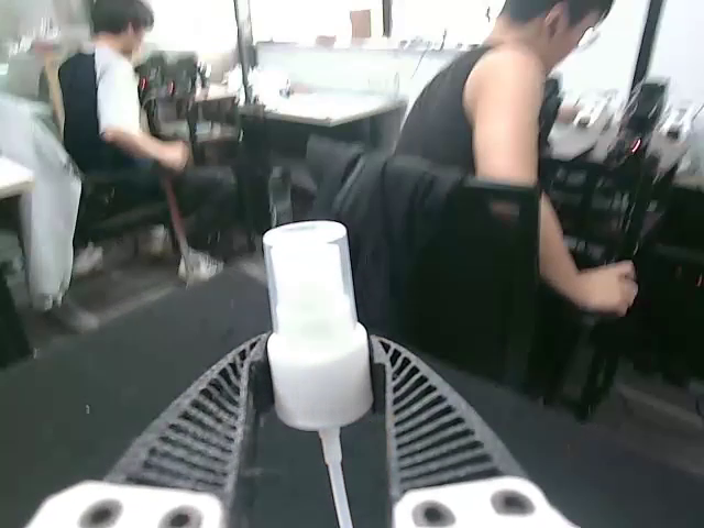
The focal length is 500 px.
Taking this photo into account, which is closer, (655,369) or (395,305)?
(395,305)

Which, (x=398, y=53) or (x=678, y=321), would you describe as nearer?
(x=678, y=321)

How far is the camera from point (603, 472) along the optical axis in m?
0.479

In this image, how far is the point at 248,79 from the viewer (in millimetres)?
2567

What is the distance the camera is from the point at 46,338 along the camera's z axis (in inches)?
72.33

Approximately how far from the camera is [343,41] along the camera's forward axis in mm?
2507

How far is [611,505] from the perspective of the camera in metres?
0.448

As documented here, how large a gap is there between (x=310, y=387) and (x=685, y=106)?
7.117 feet

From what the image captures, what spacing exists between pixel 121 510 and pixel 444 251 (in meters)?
0.765

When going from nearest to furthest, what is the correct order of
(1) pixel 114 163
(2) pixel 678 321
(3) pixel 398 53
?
(2) pixel 678 321, (1) pixel 114 163, (3) pixel 398 53

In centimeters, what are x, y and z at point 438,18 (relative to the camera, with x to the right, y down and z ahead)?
(41.9, -109.4, 228.3)

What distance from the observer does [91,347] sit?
2.187ft

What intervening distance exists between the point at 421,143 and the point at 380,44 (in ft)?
5.815

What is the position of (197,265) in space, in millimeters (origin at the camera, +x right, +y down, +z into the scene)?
(-646, 32, 2163)

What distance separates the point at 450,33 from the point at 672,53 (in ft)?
2.939

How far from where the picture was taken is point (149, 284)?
215.3cm

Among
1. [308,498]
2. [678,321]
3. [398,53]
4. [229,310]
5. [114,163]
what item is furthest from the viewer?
[398,53]

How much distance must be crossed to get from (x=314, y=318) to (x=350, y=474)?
16.22 inches

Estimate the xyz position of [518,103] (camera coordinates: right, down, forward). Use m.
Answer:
(0.262, -0.235, 0.762)

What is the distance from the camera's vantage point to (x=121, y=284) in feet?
7.090

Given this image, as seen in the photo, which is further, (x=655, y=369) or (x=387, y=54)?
(x=387, y=54)

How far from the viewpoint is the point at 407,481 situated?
0.084 m

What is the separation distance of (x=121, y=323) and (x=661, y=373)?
1.565 m
